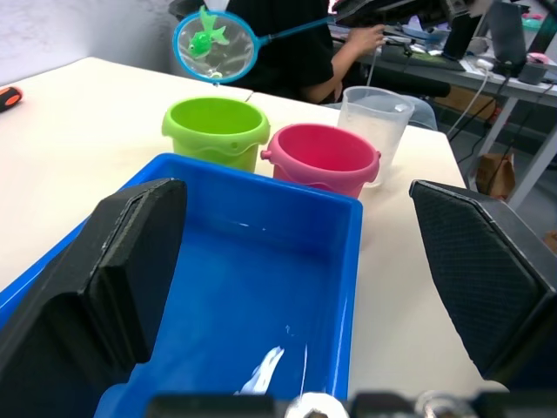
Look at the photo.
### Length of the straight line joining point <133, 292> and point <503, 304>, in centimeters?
Around 6.7 cm.

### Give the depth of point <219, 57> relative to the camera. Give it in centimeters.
Approximately 32.8 cm.

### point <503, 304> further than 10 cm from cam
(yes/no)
No.

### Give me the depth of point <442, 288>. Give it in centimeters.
8.3 cm or so.

